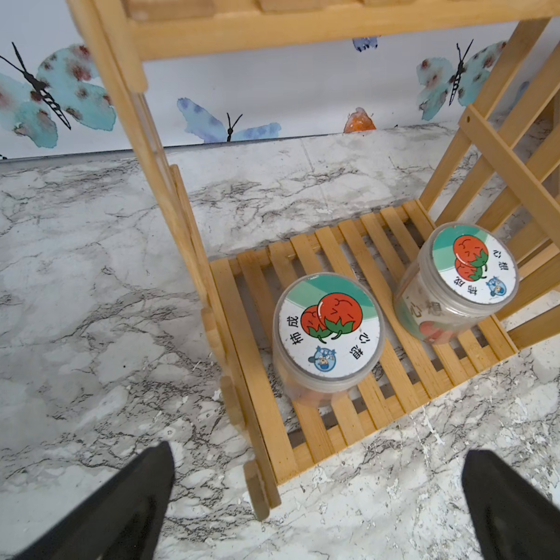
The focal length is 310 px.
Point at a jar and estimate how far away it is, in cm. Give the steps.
Position in the image: (329, 333)
Edge pixels: (291, 284), (354, 385)
Apparent span = √((354 − 291)² + (385 − 284)²) = 119 px
Physical span ≈ 8.2 cm
Depth = focal length × physical span ÷ apparent span = 310 × 8.2 ÷ 119 = 21.4 cm
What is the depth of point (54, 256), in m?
0.332
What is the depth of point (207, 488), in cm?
26.5
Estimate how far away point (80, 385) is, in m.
0.284
